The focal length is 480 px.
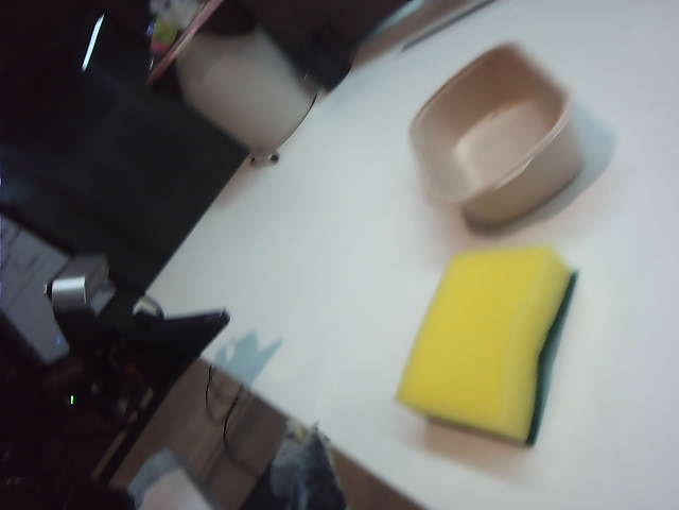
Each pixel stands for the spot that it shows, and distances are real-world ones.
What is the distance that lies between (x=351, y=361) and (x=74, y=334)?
8.50 inches

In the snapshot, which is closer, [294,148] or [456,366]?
[456,366]

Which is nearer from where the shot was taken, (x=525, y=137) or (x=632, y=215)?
(x=632, y=215)

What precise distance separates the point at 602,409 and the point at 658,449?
0.093 ft

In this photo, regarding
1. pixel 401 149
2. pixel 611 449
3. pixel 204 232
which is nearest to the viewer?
pixel 611 449

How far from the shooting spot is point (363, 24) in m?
0.965

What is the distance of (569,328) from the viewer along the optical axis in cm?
25.2

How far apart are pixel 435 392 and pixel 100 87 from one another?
1929 millimetres

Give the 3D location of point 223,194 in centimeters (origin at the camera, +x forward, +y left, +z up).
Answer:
(116.3, 29.4, 14.1)

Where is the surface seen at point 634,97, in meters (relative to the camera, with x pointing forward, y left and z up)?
(0.317, -0.189, 0.102)

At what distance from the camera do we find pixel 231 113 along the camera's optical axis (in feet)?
3.116

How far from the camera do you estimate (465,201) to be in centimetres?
30.9

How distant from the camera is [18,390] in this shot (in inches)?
15.40

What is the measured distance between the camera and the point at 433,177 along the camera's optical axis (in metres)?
0.377

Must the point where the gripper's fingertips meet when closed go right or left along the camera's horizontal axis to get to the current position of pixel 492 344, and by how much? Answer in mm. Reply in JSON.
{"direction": "right", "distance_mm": 82}

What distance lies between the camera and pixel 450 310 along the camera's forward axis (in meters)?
0.277

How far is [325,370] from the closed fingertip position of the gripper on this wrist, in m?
0.307

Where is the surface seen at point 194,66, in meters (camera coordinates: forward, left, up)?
(0.874, 0.272, 0.337)

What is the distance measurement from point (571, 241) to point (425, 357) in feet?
0.363

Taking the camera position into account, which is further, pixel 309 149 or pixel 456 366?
pixel 309 149

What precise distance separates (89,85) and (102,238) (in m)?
0.568

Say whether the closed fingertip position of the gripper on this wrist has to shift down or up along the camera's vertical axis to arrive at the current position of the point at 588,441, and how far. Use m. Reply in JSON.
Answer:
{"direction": "down", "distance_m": 0.045}

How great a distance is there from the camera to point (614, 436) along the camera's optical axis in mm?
205

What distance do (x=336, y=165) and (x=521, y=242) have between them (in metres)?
0.401

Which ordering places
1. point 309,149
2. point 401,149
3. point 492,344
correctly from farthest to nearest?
1. point 309,149
2. point 401,149
3. point 492,344

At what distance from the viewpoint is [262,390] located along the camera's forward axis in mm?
454

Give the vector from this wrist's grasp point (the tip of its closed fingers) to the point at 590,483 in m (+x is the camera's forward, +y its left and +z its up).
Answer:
(0.106, -0.111, -0.059)
